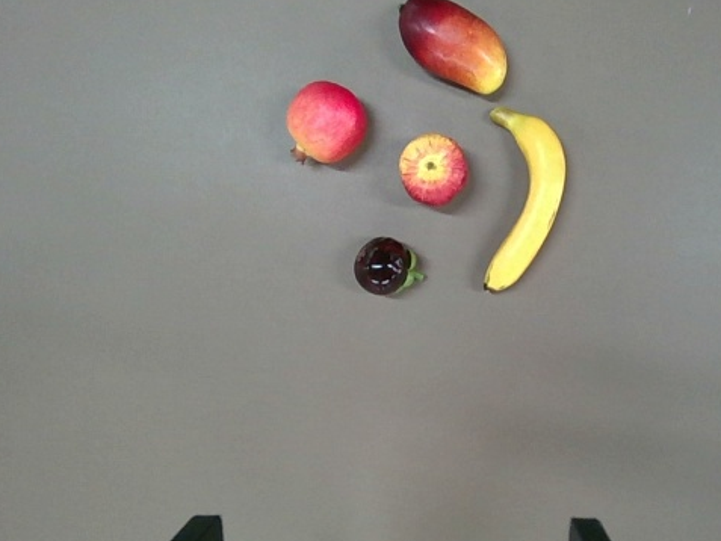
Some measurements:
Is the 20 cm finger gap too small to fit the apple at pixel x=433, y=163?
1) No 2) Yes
1) No
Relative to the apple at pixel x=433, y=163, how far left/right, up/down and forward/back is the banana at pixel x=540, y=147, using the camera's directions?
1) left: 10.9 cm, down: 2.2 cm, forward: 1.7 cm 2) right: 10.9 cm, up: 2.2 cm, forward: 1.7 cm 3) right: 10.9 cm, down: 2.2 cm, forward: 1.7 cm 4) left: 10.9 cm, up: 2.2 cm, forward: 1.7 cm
2) right: 10.9 cm, up: 2.2 cm, forward: 1.7 cm
